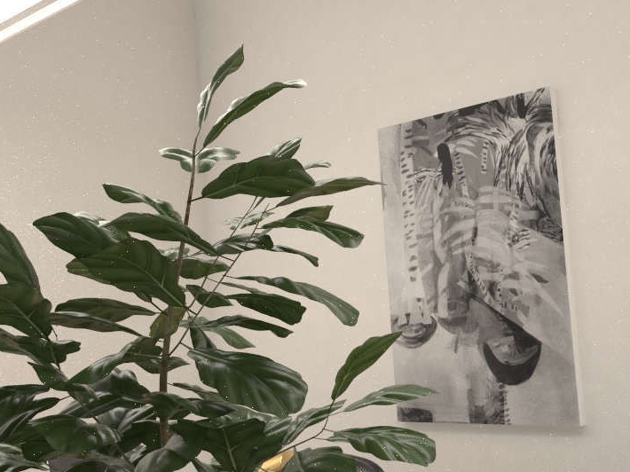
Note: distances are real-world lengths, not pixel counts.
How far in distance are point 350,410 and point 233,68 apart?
0.40 meters

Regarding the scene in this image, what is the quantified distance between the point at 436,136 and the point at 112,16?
162cm

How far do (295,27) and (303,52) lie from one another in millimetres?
133

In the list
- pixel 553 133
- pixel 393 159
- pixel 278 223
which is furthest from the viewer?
pixel 393 159

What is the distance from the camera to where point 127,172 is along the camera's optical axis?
141 inches

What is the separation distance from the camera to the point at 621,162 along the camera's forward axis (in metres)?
2.67

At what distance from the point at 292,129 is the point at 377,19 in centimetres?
62

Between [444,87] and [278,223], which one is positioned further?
[444,87]

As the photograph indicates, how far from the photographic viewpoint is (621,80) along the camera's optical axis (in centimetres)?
269

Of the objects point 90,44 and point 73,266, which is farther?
point 90,44

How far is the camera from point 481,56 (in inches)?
119

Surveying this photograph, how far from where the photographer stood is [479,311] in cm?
290

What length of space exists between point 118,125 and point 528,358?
6.71 ft

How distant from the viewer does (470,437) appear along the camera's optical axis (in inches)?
116

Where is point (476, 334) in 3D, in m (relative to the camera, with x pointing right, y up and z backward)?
(0.60, -0.36, -2.91)

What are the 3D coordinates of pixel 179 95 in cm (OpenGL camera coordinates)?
(-66, 69, -389)

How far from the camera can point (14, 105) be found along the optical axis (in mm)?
3166

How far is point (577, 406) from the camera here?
2657 mm

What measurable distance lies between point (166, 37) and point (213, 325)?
3.34m

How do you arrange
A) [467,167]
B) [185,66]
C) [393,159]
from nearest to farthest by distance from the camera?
[467,167], [393,159], [185,66]

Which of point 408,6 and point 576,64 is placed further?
point 408,6

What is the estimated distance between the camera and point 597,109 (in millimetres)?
2732

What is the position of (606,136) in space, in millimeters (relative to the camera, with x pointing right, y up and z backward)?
(994, 340, -2705)
